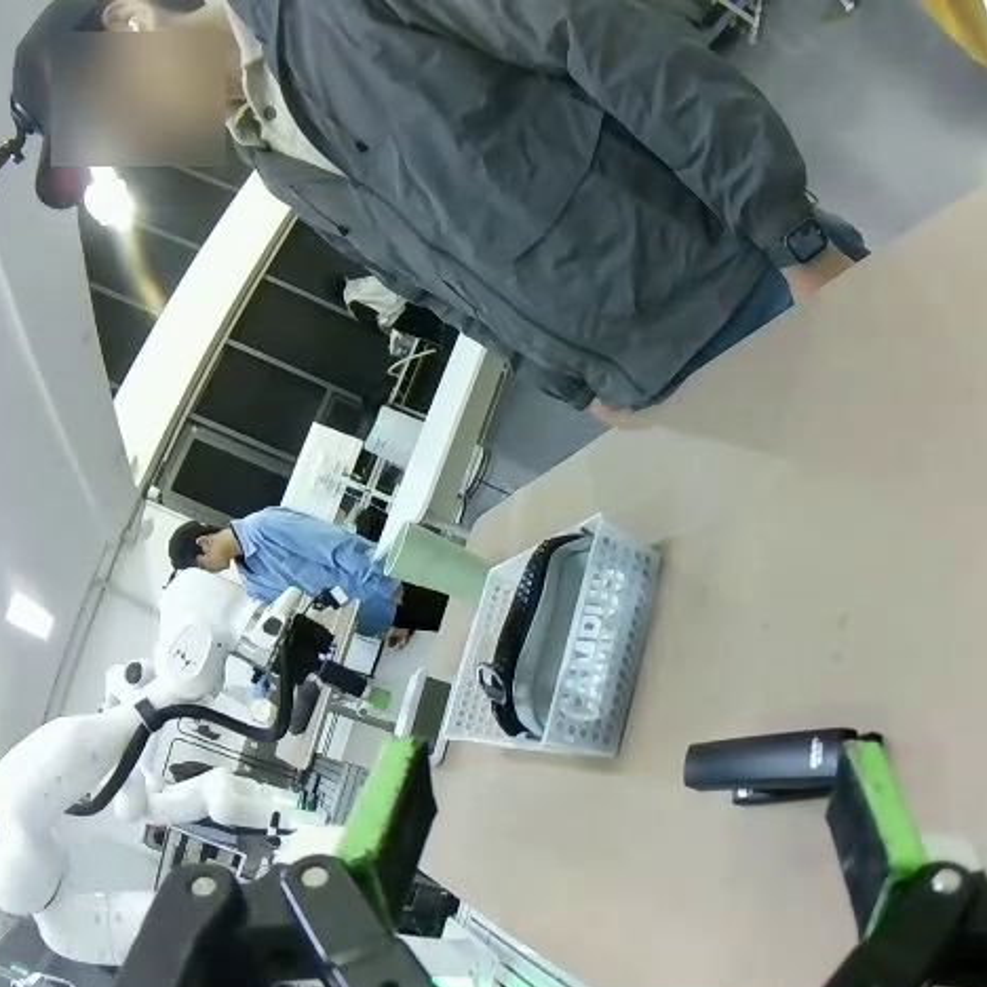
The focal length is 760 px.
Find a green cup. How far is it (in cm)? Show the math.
Pixel: (427, 559)
Endpoints: (429, 587), (445, 537)
Apparent size = √((445 - 429)² + (587 - 537)²) = 52 px
True size ≈ 7.7 cm
Depth = focal length × true size / apparent size = 760 × 7.7 / 52 = 112.5 cm
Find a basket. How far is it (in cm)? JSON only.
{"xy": [610, 623], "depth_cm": 65.8}
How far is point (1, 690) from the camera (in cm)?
331.2
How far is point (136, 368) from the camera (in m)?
4.970
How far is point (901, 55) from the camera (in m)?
2.168
